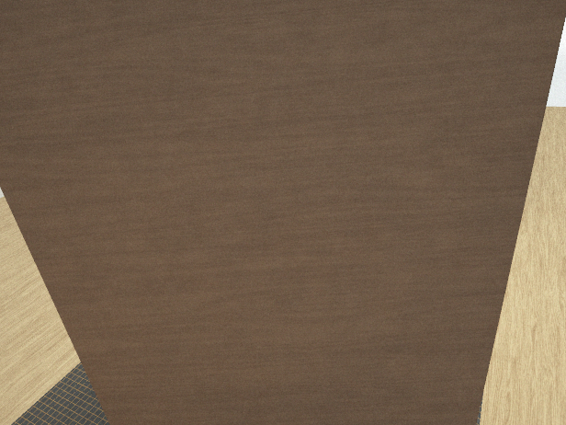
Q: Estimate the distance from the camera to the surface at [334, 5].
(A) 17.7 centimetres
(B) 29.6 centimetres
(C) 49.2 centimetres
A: (B)
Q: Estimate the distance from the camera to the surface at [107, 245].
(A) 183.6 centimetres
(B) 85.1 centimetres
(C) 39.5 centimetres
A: (C)
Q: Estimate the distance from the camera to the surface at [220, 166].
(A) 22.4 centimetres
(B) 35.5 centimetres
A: (B)
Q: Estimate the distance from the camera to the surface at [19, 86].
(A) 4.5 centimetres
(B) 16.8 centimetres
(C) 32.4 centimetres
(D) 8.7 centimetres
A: (C)
